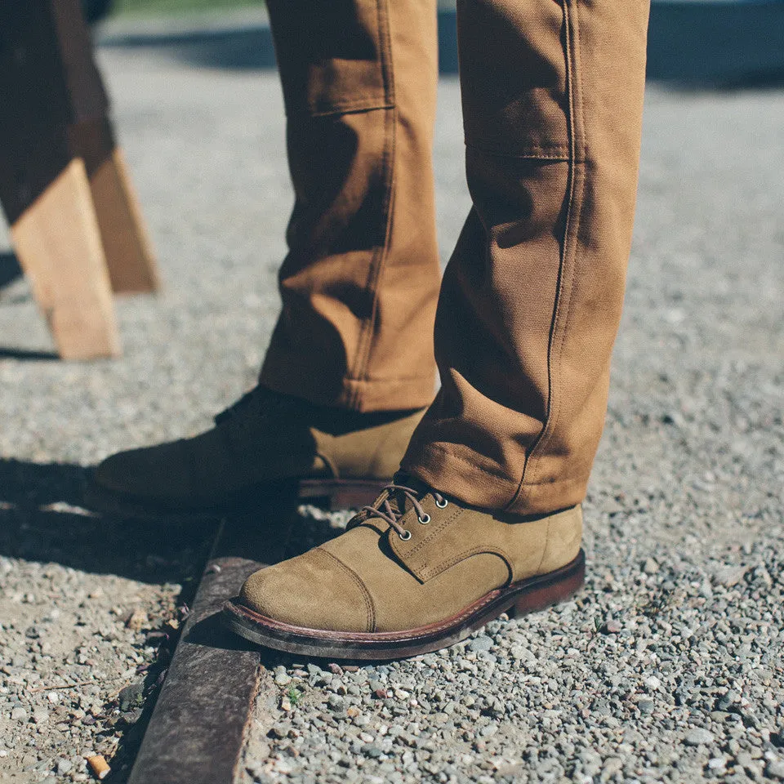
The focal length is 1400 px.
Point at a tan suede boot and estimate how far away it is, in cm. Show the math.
Position in the image: (412, 577)
Endpoints: (225, 619), (581, 538)
Apparent size = √((581 - 225)² + (619 - 538)²) = 365 px
Real size ≈ 28.1 cm
Distance = focal length · real size / apparent size = 1400 · 28.1 / 365 = 107.8 cm
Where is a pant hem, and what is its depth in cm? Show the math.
Position in the image: (491, 483)
Endpoints: (403, 464), (577, 503)
Apparent size = √((577 - 403)² + (503 - 464)²) = 178 px
Real size ≈ 13.7 cm
Distance = focal length · real size / apparent size = 1400 · 13.7 / 178 = 107.8 cm
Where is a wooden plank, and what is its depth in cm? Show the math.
Position in the image: (68, 265)
Endpoints: (53, 179), (87, 358)
Apparent size = √((87 - 53)² + (358 - 179)²) = 182 px
Real size ≈ 22.7 cm
Distance = focal length · real size / apparent size = 1400 · 22.7 / 182 = 174.6 cm
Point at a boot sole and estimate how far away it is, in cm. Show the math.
Position in the image: (410, 638)
Endpoints: (229, 628), (581, 586)
Apparent size = √((581 - 229)² + (628 - 586)²) = 354 px
Real size ≈ 27.4 cm
Distance = focal length · real size / apparent size = 1400 · 27.4 / 354 = 108.4 cm
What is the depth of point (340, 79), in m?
1.138
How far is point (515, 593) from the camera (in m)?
1.132
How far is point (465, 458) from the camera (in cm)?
106.4
